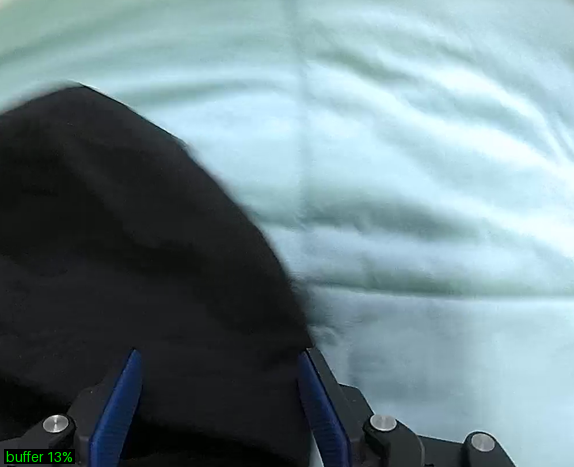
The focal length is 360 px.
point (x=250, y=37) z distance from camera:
0.224 m.
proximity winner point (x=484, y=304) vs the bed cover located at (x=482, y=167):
Point (x=484, y=304).
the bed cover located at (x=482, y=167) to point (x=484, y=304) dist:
0.077 m.
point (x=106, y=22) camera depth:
0.244 m.
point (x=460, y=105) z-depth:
0.196 m.
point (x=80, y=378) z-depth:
0.110 m.
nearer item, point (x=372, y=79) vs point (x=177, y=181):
Point (x=177, y=181).
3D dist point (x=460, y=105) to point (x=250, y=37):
0.147 m.
